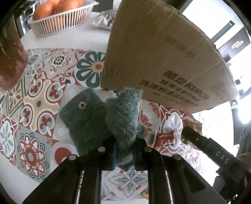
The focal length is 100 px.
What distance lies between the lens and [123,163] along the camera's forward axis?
0.316 ft

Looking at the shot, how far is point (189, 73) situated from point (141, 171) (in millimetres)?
170

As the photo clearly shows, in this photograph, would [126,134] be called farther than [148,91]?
No

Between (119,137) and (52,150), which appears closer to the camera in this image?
(119,137)

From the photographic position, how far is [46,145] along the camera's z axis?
0.110 metres

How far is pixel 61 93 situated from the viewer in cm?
14.2

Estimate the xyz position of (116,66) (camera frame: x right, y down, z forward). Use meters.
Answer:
(-0.009, -0.047, 0.107)

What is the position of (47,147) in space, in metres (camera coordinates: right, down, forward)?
(-0.125, 0.067, 0.110)

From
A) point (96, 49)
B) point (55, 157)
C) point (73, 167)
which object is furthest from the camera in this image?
point (96, 49)

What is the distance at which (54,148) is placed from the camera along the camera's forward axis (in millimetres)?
114

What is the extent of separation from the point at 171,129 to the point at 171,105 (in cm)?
5.0

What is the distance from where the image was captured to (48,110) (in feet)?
0.418

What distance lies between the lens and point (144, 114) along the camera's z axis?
177 millimetres

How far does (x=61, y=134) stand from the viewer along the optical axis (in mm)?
125

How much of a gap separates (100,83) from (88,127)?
0.279ft

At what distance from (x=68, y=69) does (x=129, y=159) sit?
18.9 cm

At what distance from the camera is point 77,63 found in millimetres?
167

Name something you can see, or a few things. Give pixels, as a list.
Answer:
- patterned tablecloth (36, 113)
- green fuzzy cloth (110, 122)
